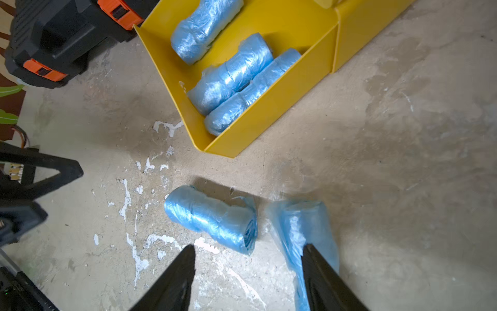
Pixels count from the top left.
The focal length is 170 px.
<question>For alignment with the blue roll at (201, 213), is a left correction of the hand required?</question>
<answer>yes</answer>
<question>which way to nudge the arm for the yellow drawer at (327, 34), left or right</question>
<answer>right</answer>
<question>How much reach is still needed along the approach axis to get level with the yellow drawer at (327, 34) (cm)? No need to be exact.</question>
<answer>8 centimeters</answer>
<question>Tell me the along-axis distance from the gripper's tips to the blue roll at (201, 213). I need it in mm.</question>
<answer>70 millimeters</answer>
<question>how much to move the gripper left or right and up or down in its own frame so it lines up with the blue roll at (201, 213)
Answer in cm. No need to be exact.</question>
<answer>left: 5 centimeters and down: 4 centimeters</answer>
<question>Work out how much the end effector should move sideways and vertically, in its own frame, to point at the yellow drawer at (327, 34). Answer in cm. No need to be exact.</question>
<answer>right: 5 centimeters and up: 10 centimeters</answer>
